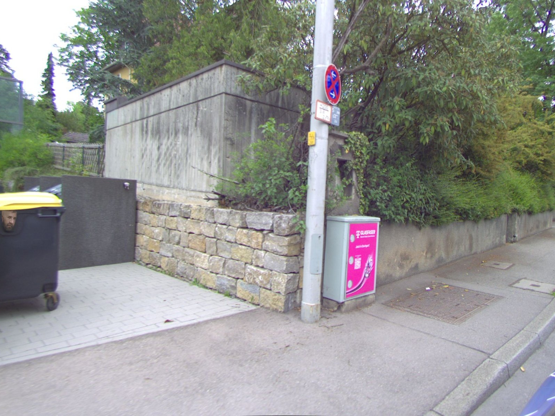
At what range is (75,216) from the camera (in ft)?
20.8

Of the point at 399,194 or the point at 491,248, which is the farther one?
the point at 491,248

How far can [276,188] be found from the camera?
4798mm

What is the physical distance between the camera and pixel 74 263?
6.37 meters

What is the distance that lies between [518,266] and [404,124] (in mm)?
3802

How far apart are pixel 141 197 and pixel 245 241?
3.52m

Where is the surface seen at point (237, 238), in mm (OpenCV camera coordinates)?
(-560, 403, 4798)

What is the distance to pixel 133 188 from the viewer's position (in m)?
7.07

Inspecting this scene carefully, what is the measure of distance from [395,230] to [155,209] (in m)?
4.41

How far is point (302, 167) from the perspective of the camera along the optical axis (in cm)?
420

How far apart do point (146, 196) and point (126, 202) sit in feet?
2.56

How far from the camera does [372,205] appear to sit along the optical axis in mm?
5114

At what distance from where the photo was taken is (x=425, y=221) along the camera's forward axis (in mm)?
6050

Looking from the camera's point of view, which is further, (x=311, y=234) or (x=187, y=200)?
(x=187, y=200)

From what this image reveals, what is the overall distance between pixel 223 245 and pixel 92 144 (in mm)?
7528

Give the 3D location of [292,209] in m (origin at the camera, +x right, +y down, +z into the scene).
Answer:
(0.18, 0.02, 4.23)

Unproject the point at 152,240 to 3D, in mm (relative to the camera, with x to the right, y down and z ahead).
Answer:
(-2396, 608, 6688)

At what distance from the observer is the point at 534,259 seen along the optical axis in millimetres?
7450

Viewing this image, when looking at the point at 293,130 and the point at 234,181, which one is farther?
the point at 234,181

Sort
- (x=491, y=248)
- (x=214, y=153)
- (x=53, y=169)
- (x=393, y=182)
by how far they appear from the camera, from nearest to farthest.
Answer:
(x=393, y=182) < (x=214, y=153) < (x=491, y=248) < (x=53, y=169)

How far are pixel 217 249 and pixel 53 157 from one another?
1227cm

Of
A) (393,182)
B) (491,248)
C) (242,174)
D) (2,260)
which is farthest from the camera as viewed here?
(491,248)

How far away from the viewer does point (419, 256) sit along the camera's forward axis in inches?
240
